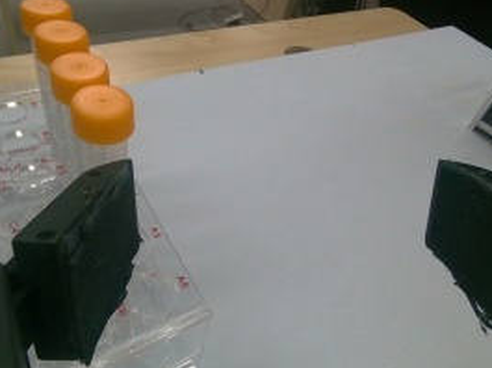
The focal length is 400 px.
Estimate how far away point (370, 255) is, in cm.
26.3
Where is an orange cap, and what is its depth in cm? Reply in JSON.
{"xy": [103, 108], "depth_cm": 13.3}
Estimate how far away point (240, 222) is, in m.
0.264
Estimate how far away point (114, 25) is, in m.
1.747
